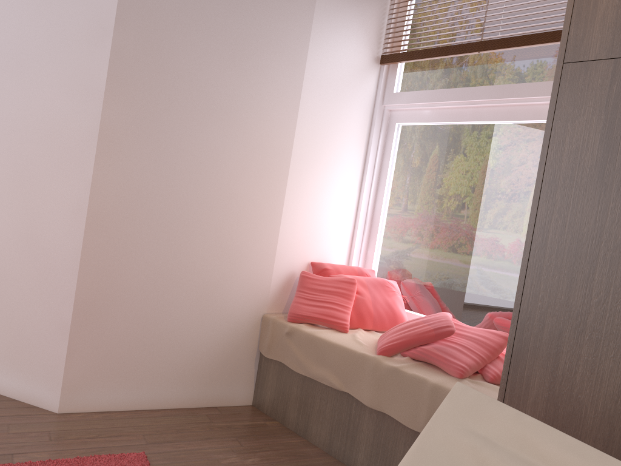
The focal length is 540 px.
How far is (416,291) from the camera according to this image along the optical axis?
316 centimetres

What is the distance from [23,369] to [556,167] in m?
2.54

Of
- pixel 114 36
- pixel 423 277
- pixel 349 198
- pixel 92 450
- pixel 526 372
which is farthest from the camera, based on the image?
pixel 349 198

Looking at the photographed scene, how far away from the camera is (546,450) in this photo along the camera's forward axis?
1.12 meters

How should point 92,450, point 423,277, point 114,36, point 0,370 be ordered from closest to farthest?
point 92,450
point 114,36
point 0,370
point 423,277

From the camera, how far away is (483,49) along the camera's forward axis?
2.80 meters

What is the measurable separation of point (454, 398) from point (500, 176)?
1.78 meters

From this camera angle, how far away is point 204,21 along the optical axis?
2.67 m

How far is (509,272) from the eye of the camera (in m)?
2.76

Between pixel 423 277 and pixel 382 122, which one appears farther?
pixel 382 122

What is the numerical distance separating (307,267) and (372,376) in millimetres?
952

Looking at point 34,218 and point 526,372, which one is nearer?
point 526,372

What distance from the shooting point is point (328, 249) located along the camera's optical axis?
3284 millimetres

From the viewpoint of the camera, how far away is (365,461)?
7.92ft

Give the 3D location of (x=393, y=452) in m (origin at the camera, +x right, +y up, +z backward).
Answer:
(0.36, -0.94, -2.30)

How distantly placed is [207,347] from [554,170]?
191 cm

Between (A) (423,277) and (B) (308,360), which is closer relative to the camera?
(B) (308,360)

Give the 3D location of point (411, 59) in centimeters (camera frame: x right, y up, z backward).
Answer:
(59, 101, -315)

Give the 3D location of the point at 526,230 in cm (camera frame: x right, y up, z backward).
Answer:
(109, 1, -271)

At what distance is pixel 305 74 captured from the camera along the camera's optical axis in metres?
2.98

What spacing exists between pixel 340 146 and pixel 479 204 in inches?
34.7

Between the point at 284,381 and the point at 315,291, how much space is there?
0.51 m

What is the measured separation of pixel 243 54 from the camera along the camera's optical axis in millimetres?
2793
